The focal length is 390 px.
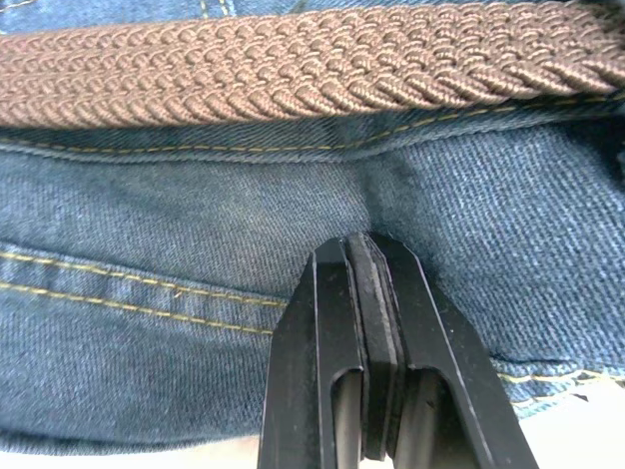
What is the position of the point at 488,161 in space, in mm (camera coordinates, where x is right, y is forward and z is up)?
(33, 73, 14)

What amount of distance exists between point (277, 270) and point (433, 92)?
0.055 m

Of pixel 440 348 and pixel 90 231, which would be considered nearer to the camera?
pixel 440 348

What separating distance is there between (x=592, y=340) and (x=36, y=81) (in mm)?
128

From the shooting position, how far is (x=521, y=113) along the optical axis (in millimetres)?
69

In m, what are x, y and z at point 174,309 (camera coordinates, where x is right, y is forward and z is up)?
(-0.034, 0.097, -0.019)

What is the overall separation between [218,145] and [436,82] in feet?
0.176

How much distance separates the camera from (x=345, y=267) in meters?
0.078

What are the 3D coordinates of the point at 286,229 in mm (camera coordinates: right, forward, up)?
(-7, 99, 1)

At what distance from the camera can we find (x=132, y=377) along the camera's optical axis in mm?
95

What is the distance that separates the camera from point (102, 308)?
0.318 ft

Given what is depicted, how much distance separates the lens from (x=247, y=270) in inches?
3.90

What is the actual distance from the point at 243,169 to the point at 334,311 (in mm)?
51

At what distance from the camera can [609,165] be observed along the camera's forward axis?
6.8 cm

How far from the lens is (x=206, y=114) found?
0.255ft

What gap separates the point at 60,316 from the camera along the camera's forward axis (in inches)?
3.80

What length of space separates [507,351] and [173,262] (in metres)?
0.079

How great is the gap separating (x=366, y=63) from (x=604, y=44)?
0.038 m

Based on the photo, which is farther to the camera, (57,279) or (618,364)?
(57,279)

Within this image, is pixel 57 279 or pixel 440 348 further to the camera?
pixel 57 279

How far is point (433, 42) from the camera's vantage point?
69 millimetres
